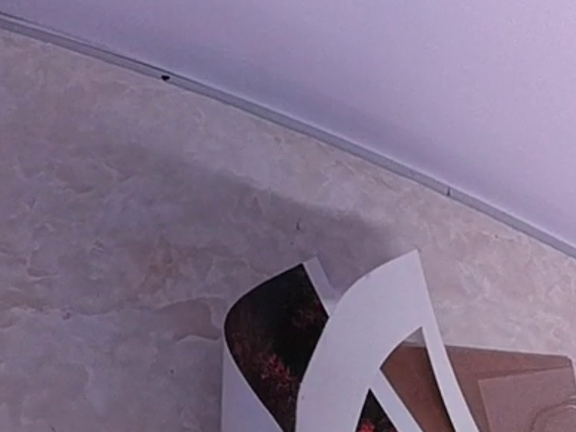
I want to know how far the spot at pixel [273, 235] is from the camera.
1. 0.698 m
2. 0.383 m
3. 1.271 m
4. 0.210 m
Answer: 2.
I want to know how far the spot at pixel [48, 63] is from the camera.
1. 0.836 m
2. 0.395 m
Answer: 2.
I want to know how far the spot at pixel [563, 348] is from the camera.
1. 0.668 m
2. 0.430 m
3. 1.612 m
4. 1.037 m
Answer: 2.
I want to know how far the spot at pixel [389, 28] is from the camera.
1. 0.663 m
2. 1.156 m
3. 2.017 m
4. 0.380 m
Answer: 4.
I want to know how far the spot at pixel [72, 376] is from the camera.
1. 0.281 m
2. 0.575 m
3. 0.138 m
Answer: 1.
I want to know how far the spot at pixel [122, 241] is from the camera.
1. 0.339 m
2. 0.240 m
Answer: 1.
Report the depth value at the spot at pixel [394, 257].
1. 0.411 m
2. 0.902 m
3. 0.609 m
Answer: 1.
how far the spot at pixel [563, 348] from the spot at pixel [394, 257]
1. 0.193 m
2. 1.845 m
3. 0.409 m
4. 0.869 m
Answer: 1.
